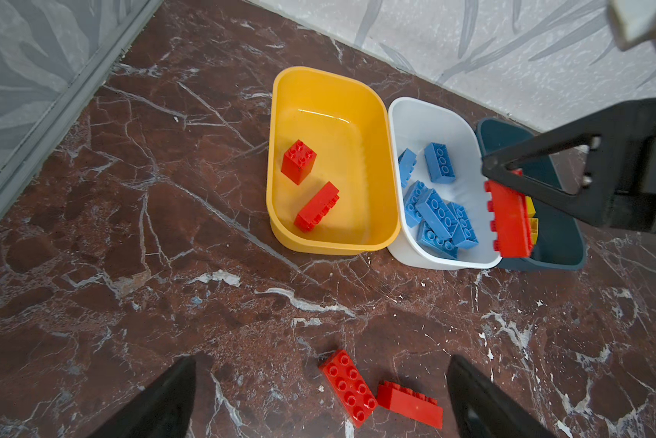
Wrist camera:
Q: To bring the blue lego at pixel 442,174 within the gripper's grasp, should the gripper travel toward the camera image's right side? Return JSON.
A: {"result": "yes"}
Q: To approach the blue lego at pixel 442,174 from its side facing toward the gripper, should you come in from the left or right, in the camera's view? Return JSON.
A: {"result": "left"}
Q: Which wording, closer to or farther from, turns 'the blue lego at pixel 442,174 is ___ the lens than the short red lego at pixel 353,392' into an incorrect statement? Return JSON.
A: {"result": "closer to"}
